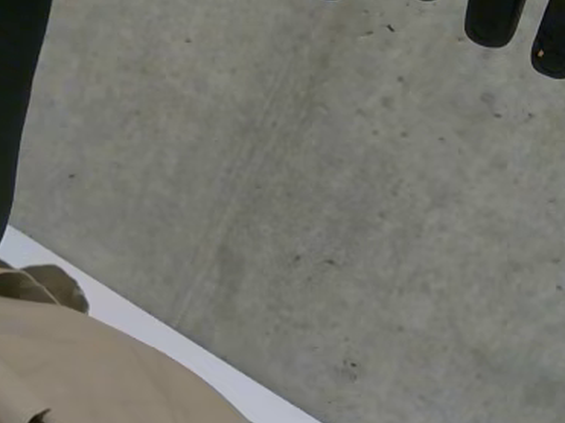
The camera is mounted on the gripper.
Operator: What depth would a depth sensor at the camera report for the surface at (x=475, y=212)?
Robot: 620mm
Operator: How far is the surface at (x=475, y=212) away from the surface at (x=509, y=175)?
Robot: 50mm
Operator: Where along the depth axis is the surface at (x=201, y=93), counting from the camera?
Robot: 709mm
Operator: What's the distance to the surface at (x=378, y=286) from the camera position?
Robot: 656mm
Operator: From the camera, how far is the surface at (x=527, y=384)?
Robot: 615mm
Operator: Find the depth of the surface at (x=290, y=286).
Robot: 688mm
Operator: Estimate depth: the surface at (x=302, y=270).
Robot: 682mm
